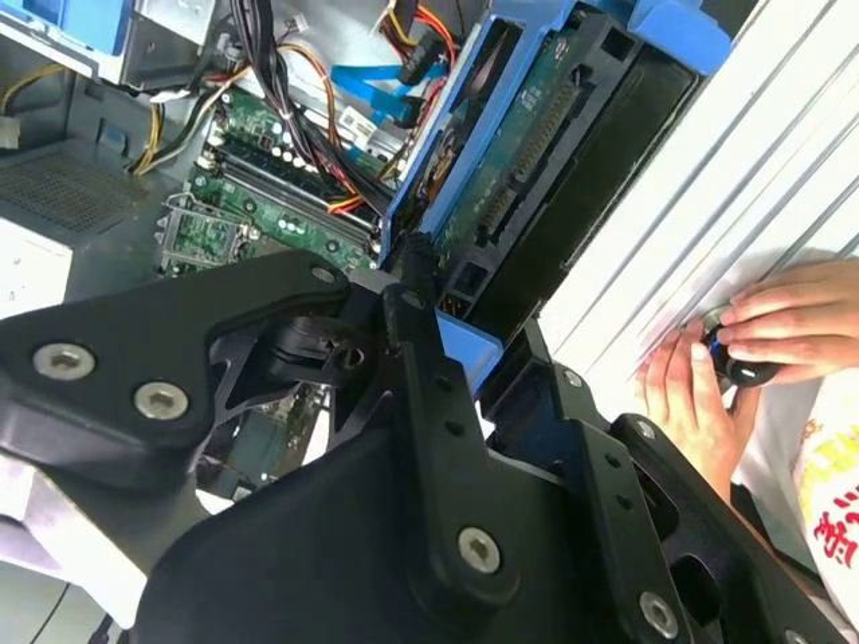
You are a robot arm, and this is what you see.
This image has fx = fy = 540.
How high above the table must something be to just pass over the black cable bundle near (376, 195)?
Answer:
~0.088m
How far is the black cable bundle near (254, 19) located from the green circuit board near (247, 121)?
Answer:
~0.134m
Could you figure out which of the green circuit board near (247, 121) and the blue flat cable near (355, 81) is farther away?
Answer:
the green circuit board
